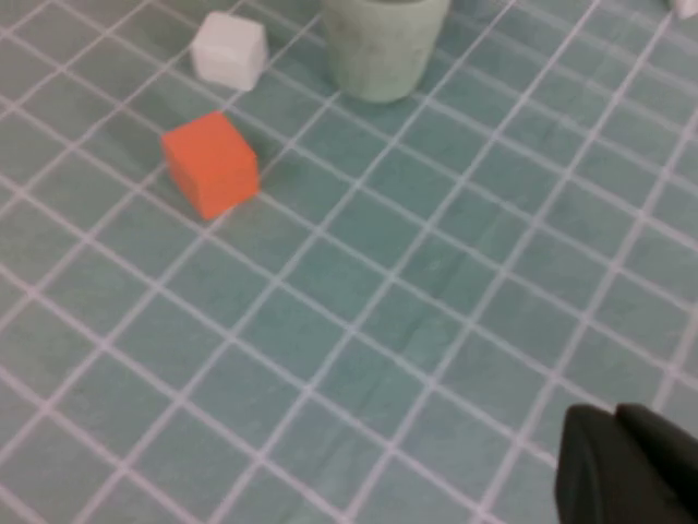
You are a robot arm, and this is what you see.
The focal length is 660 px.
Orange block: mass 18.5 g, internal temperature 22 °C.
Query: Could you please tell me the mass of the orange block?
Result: 18.5 g
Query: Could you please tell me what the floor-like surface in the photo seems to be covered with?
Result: Tiles, or a tile-patterned covering
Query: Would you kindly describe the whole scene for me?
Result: A greenish surface with a grid of pale lines fills most of the view. Near the top left are an orange block, a white block and the lower part of a pale greenish container, and a bit of another object shows at the top right corner. Dark gripper fingers reach in at the bottom right.
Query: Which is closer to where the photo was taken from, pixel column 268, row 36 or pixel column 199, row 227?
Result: Pixel column 199, row 227
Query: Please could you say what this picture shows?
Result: It shows an orange block, a white block and a pale greenish container on a green gridded surface, with a dark gripper at the lower right.
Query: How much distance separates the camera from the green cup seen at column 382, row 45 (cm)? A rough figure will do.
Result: 36 cm
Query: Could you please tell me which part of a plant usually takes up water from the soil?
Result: The roots
